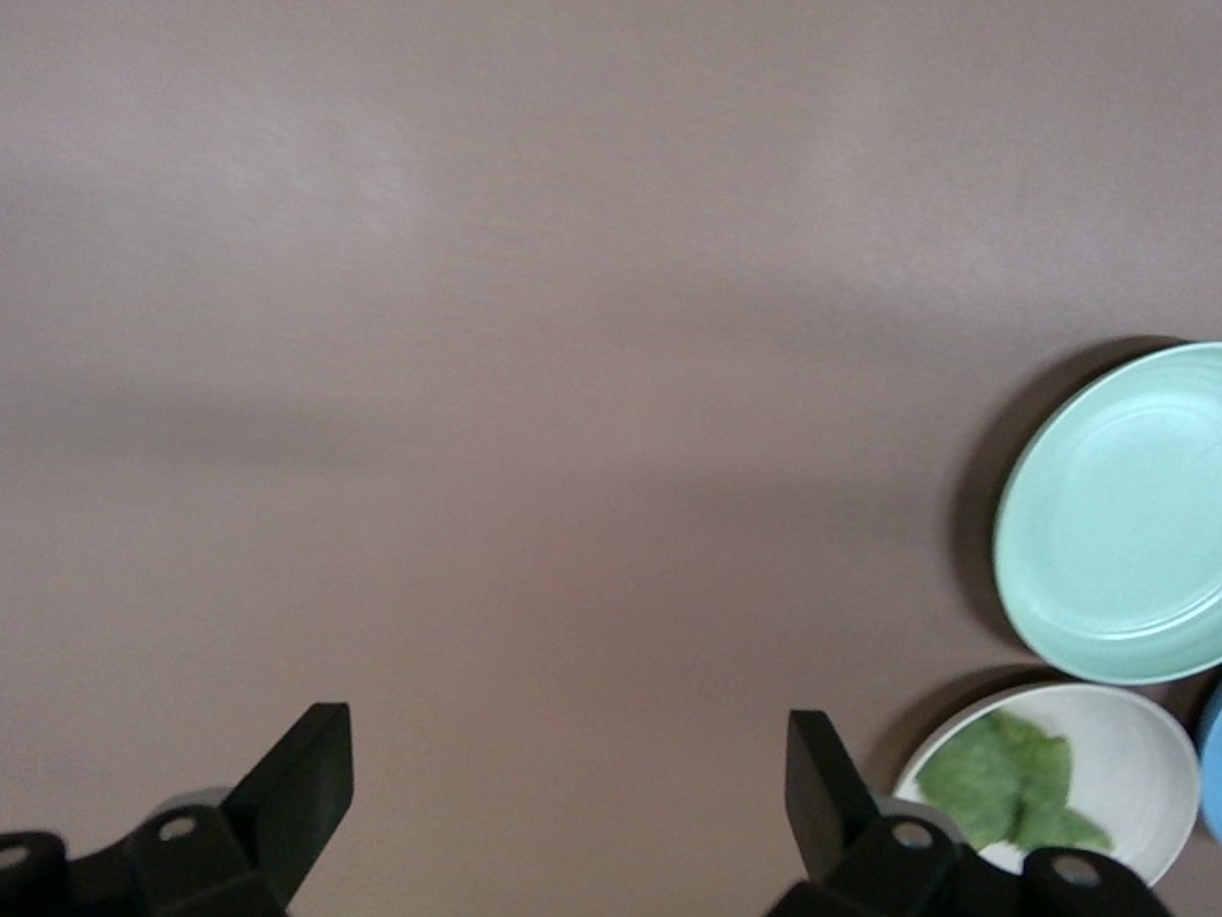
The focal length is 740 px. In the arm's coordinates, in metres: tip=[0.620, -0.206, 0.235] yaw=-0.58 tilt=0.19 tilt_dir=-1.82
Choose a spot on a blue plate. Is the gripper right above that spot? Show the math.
Blue plate: pixel (1110, 514)
Going straight down, the gripper lands at: (569, 467)
Gap right in the picture ≈ 0.302 m
Gap up in the picture ≈ -0.035 m
Picture right, in the arm's axes = (cos(yaw), sin(yaw)) = (cos(-0.58), sin(-0.58)) = (0.836, -0.548)
Picture up, in the arm's axes = (-sin(yaw), cos(yaw)) = (0.548, 0.836)
Move = gap right × picture right + gap up × picture up = 0.302 × (0.836, -0.548) + (-0.035) × (0.548, 0.836) = (0.233, -0.195) m
Target = tip + move = (0.620, -0.206) + (0.233, -0.195) = (0.853, -0.401) m
Distance to move = √(0.233² + (-0.195)²) = 0.304 m
Lined up (within 0.02 m)? 0.304 ≥ 0.02, so no
